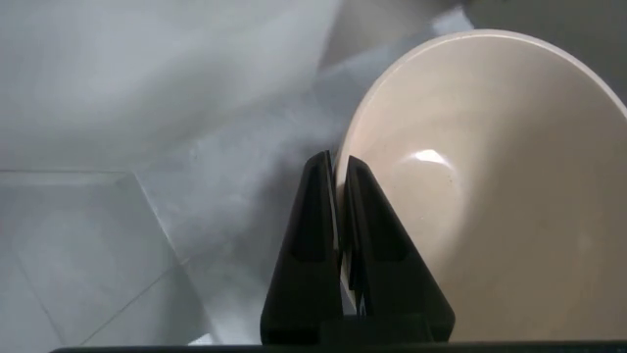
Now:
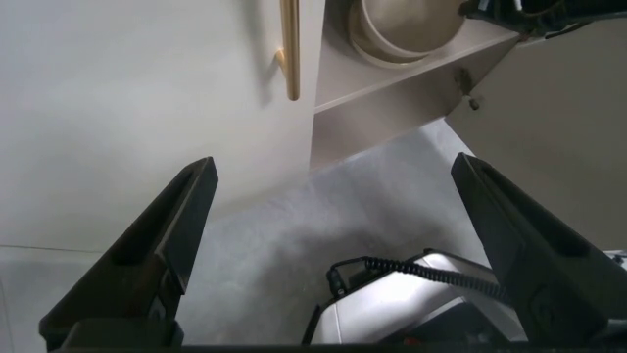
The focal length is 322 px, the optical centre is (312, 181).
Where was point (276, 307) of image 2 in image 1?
[281, 216]
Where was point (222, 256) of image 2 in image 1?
[222, 169]
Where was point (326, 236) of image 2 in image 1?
[329, 145]
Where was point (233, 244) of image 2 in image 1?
[232, 156]
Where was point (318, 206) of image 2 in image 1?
[320, 113]
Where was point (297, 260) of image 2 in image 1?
[299, 170]
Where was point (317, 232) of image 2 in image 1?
[319, 141]
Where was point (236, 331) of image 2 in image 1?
[243, 241]
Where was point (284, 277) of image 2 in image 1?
[287, 188]
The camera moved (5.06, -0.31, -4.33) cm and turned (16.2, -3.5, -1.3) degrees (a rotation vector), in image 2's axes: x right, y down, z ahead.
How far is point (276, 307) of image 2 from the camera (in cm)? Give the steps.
Same point in image 1: (281, 216)
Lens distortion: small
Without the rotation = (281, 216) rotated by (-16.2, 3.5, 1.3) degrees = (297, 313)
Parallax in x = 297 - 276 = 21 px
Pixels from centre = 297 - 312 = -15 px
Depth = (focal length * move right - pixels from centre * move ahead) / parallax = (322 * 5.06 - (-15) * (-4.33)) / 21 = (1629.32 - 64.95) / 21 = 1564.37 / 21 = 74.5 cm
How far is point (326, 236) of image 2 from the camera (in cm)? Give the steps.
Same point in image 1: (329, 145)
Lens distortion: small
Without the rotation = (329, 145) rotated by (-16.2, 3.5, 1.3) degrees = (349, 237)
Parallax in x = 349 - 326 = 23 px
Pixels from centre = 349 - 312 = 37 px
Depth = (focal length * move right - pixels from centre * move ahead) / parallax = (322 * 5.06 - 37 * (-4.33)) / 23 = (1629.32 - (-160.21)) / 23 = 1789.53 / 23 = 77.8 cm
